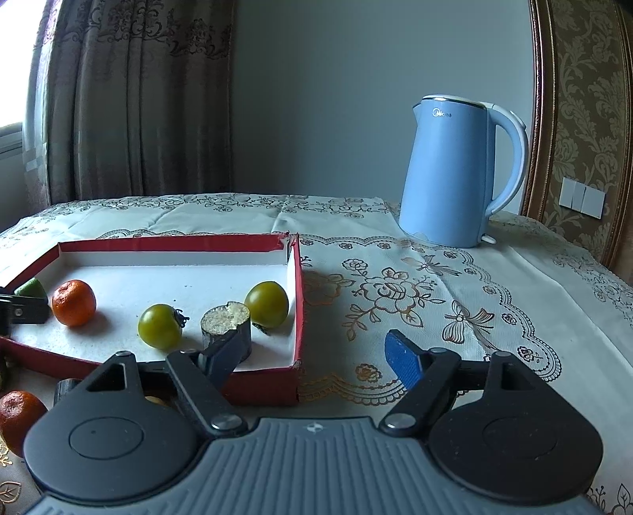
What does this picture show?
It shows a robot-style gripper in front of a cloth-covered table with produce in and around a shallow box and a kettle nearby.
Guess how far the embroidered tablecloth at x=435, y=301 is from the lens. Answer in m.
Seen from the camera, the embroidered tablecloth at x=435, y=301 lies at a depth of 0.280 metres.
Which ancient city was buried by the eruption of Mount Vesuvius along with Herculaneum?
Pompeii was buried by the eruption in AD 79.
i need the depth for the point at x=226, y=321
Answer in m.
From the lens, the point at x=226, y=321 is about 0.192 metres away.
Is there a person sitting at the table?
No, nobody is there.
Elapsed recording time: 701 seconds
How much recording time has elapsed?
701 seconds
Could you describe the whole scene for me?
A table with a patterned cloth holds a shallow red-edged box with a few small round fruits or vegetables and a dark cut piece in it, and a blue kettle stands further back. A black and grey two-fingered gripper reaches in from the bottom of the view. Behind the table are a curtain, a plain wall and a patterned panel with a wooden frame.
